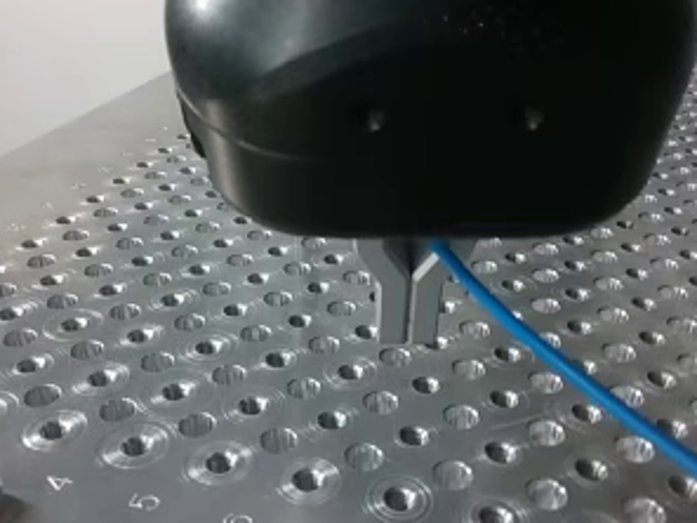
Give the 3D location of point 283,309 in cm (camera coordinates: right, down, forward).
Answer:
(-1.9, 1.4, 21.4)

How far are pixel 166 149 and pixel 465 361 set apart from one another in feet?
0.646

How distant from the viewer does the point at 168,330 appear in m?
0.201

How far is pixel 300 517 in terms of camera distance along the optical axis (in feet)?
0.472

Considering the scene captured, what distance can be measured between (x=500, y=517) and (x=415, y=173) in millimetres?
93

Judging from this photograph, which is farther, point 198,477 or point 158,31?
point 158,31

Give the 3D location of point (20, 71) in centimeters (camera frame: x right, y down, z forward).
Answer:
(-63.3, -36.5, 140.6)

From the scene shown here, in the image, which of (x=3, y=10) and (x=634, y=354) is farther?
(x=3, y=10)

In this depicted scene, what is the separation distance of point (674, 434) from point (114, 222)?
0.640 ft

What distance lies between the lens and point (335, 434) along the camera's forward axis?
16.6cm

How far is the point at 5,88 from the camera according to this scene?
4.698ft

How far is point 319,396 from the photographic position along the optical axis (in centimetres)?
17.8

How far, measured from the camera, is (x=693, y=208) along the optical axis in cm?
29.2

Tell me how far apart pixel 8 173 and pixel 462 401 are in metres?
0.220

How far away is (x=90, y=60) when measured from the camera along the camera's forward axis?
53.37 inches

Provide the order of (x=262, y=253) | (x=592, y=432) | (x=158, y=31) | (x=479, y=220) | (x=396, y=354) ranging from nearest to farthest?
(x=479, y=220)
(x=592, y=432)
(x=396, y=354)
(x=262, y=253)
(x=158, y=31)

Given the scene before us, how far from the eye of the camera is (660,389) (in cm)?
18.6

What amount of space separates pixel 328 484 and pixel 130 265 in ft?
0.380

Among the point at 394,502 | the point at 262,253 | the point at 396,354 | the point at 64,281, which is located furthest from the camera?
the point at 262,253

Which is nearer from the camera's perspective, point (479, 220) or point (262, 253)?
point (479, 220)

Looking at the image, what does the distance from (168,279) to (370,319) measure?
67mm

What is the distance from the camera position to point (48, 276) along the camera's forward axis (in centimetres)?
22.6

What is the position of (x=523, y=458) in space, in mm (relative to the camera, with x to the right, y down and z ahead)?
(40, 45, 161)
